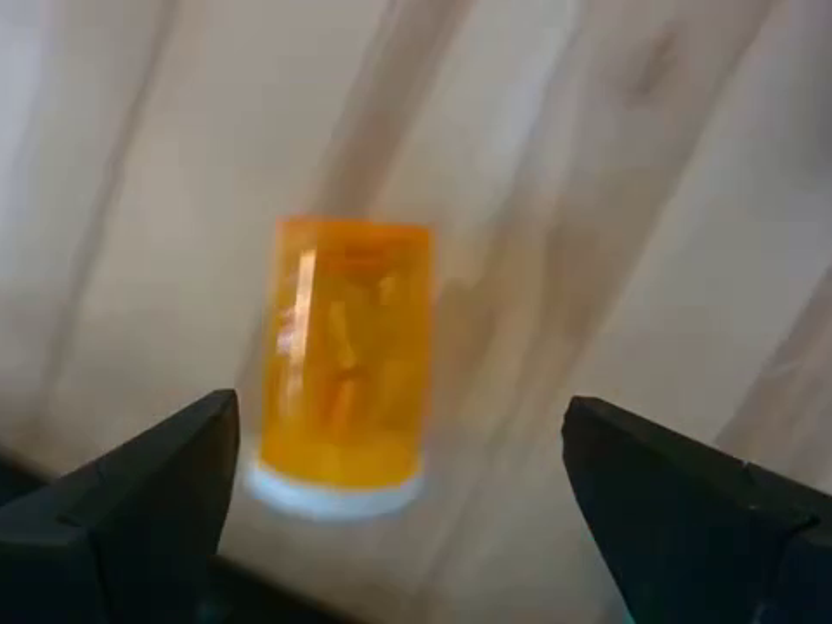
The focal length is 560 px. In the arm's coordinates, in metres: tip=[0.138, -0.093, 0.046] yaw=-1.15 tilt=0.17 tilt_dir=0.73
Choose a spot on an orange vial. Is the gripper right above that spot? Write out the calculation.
Orange vial: pixel (345, 354)
Going straight down, the gripper lands at: (397, 375)
Gap right in the picture ~ -0.011 m
Gap up in the picture ~ 0.006 m
Picture right, in the arm's axes = (cos(yaw), sin(yaw)) = (cos(-1.15), sin(-1.15)) = (0.408, -0.913)
Picture up, in the arm's axes = (-sin(yaw), cos(yaw)) = (0.913, 0.408)
Move = gap right * picture right + gap up * picture up = -0.011 * (0.408, -0.913) + 0.006 * (0.913, 0.408) = (0.001, 0.012) m
Target = tip + move = (0.138, -0.093) + (0.001, 0.012) = (0.139, -0.081) m
Length of the move = sqrt(0.001**2 + 0.012**2) = 0.012 m
Lined up (within 0.02 m)? 0.012 < 0.02, so yes
